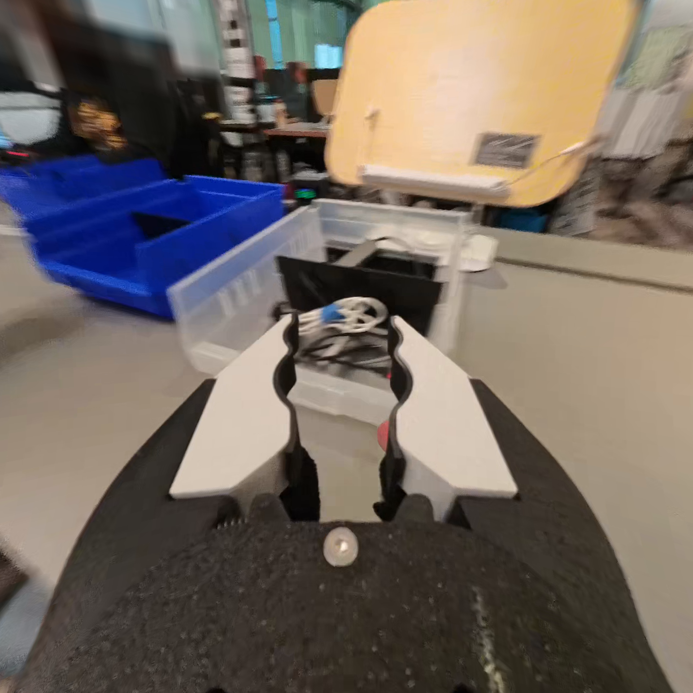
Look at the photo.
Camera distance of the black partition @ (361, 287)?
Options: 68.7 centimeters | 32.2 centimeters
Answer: 32.2 centimeters
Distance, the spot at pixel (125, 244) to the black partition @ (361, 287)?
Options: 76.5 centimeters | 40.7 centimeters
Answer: 40.7 centimeters
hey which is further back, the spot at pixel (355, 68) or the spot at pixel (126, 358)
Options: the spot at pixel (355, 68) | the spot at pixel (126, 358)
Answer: the spot at pixel (355, 68)
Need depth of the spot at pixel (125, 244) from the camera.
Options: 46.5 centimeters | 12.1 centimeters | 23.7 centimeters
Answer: 46.5 centimeters
